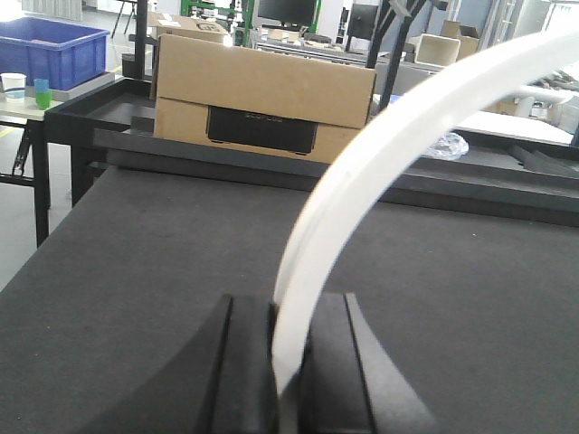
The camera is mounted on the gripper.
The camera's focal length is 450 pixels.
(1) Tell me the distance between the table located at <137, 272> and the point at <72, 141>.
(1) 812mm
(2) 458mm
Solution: 1
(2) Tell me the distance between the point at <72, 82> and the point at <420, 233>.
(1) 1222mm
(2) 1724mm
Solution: 1
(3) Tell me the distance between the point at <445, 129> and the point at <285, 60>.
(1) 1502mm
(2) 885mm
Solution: 2
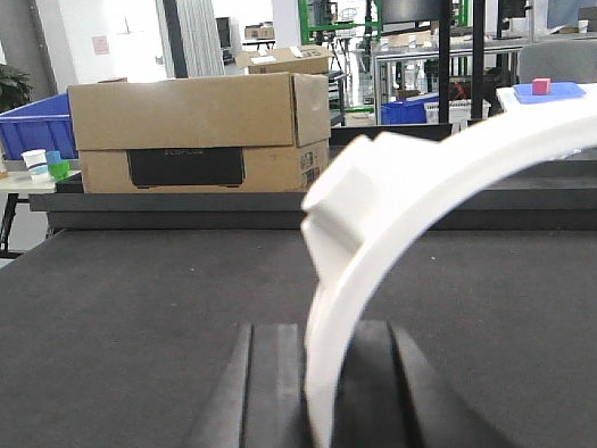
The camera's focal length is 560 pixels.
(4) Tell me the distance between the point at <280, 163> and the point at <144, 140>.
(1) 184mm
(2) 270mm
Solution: 2
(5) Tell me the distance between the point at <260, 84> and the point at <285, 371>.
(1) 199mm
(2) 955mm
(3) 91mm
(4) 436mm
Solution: 2
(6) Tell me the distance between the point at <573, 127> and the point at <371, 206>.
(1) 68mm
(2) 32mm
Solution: 2
